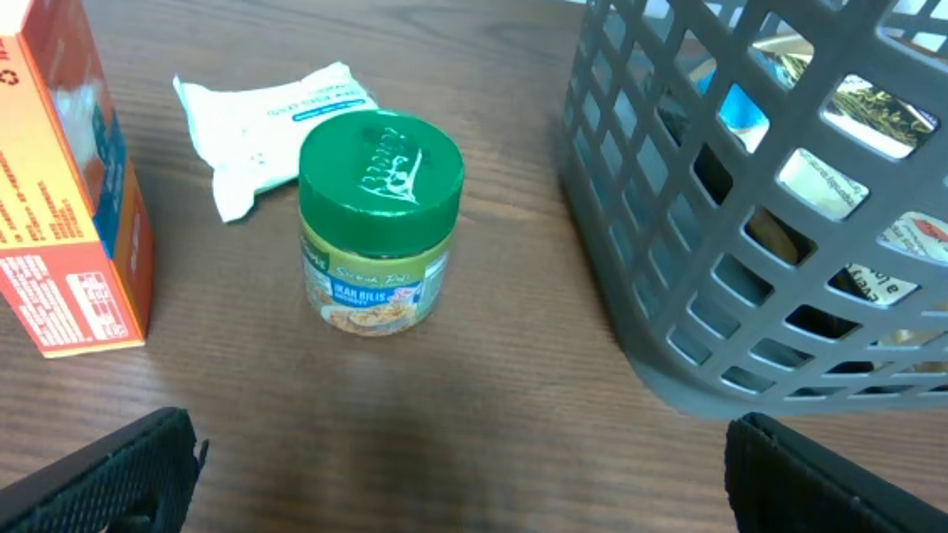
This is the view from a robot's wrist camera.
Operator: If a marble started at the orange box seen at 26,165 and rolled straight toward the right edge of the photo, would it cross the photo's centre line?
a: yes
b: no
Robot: a
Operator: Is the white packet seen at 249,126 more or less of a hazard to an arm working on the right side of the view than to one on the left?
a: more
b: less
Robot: b
